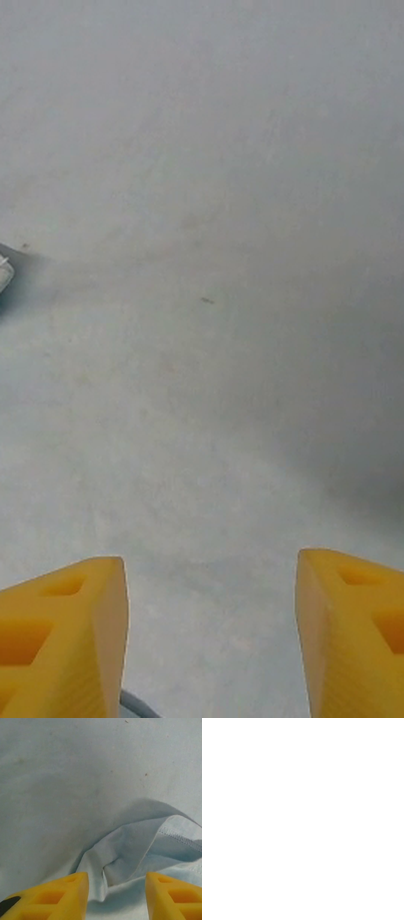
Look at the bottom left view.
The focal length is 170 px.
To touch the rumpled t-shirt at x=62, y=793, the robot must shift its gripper 36mm left, 39mm up and 37mm forward.
